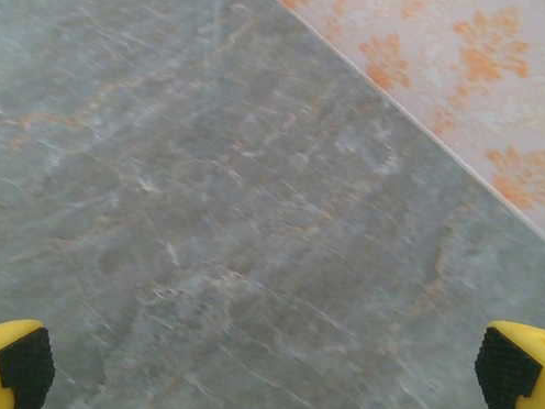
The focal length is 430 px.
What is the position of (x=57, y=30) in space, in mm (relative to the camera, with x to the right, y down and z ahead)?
(-147, -119, 282)

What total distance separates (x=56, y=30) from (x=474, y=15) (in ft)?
0.92

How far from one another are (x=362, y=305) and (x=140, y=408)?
10.0cm

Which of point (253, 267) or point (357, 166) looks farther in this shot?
point (357, 166)

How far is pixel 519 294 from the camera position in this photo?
211 mm

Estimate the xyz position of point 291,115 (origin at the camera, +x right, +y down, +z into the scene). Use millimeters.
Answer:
(12, -55, 263)

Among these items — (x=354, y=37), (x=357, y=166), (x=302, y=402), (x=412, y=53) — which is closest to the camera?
(x=302, y=402)

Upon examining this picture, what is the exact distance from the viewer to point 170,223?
8.11 inches

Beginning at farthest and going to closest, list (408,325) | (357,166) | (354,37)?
(354,37), (357,166), (408,325)

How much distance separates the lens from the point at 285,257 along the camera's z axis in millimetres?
204

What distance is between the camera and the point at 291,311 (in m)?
0.19

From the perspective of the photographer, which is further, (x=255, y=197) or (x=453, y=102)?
(x=453, y=102)

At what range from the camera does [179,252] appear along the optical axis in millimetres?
198

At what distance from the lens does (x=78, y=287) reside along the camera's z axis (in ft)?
0.59

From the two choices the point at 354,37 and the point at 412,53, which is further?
the point at 354,37

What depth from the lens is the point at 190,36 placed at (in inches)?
11.71

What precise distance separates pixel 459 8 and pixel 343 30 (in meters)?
0.12

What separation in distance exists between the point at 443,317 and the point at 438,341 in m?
0.01

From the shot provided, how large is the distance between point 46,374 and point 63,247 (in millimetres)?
109

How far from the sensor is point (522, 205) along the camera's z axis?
0.30 meters

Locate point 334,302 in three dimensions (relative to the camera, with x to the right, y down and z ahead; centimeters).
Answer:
(2.8, 4.4, 19.5)

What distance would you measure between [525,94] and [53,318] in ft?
0.96

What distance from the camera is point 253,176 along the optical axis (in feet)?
0.76
